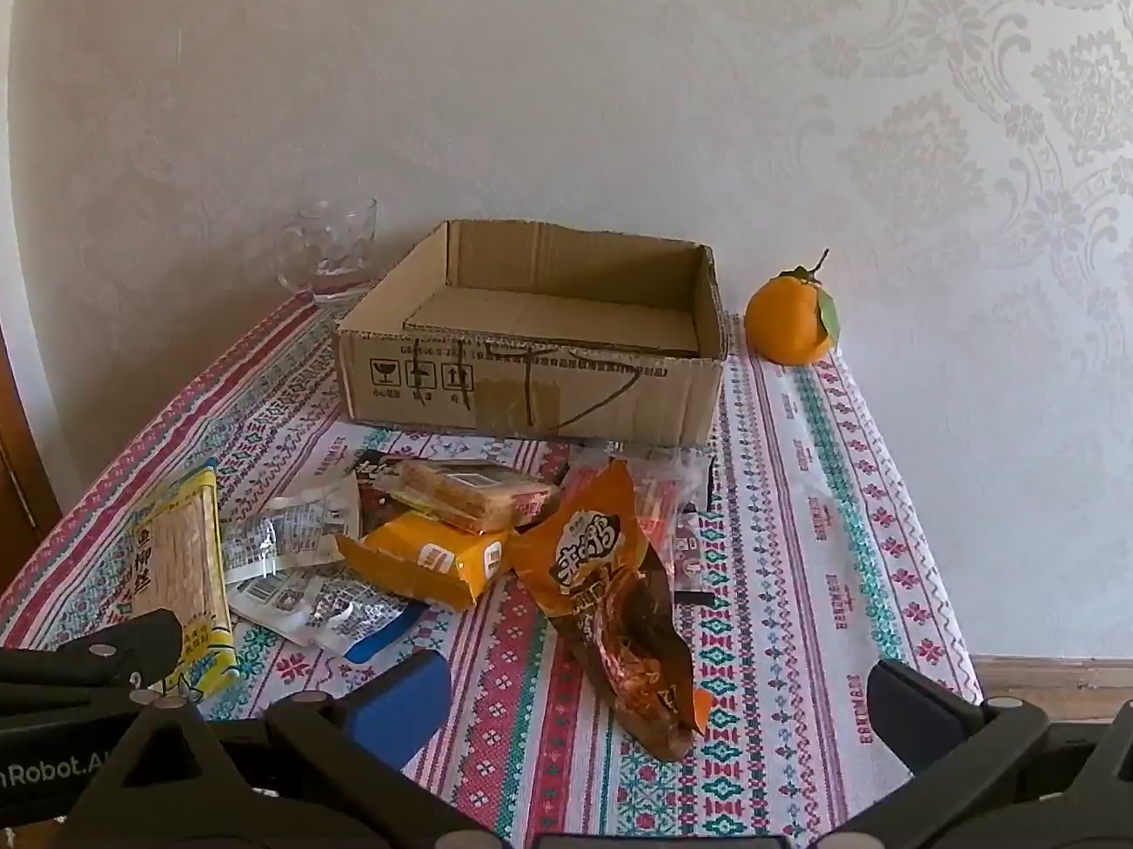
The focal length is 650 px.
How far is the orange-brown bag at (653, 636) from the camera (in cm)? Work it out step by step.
Physical span ≈ 12.4 cm
Endpoints: (560, 505), (709, 714)
Apparent span = √((709 - 560)² + (714 - 505)²) = 257 px
Distance = focal length × physical span / apparent span = 650 × 12.4 / 257 = 31.4 cm
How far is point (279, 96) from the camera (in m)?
0.476
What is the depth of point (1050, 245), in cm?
56.7
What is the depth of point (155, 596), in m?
0.250
